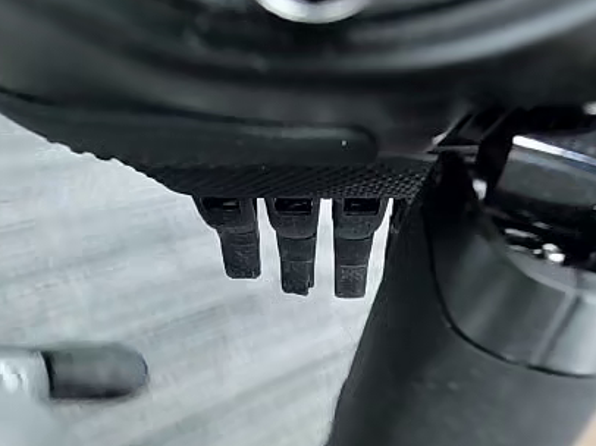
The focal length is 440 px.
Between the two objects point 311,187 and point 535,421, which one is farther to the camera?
point 311,187

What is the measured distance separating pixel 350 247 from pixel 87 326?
1.681ft

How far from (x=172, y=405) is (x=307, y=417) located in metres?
0.198

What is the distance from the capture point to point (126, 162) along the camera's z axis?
0.077m

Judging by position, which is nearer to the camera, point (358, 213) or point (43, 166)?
point (358, 213)

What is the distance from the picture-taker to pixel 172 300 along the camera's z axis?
2.001ft

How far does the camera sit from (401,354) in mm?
59

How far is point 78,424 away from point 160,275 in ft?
0.662

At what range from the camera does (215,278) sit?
64.0cm

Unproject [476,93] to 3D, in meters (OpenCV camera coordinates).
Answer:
(0.020, -0.014, 0.051)

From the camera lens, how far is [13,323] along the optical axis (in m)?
0.536

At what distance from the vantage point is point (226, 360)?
62.2cm

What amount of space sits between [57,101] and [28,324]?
0.571m

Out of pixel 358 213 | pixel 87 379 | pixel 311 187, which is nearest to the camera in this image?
pixel 311 187

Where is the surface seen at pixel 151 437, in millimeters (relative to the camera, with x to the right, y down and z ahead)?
(-185, 274, 564)

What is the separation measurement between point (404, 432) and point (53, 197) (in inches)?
23.91

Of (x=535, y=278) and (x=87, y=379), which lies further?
(x=87, y=379)

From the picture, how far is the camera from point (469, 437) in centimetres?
5.8

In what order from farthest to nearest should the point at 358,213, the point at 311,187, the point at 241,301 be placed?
the point at 241,301 > the point at 358,213 > the point at 311,187

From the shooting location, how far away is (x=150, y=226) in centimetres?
61.9

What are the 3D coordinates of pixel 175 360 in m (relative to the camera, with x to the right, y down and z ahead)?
(-0.162, 0.183, 0.595)

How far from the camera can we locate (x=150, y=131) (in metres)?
0.064

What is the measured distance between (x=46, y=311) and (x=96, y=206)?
0.140 meters
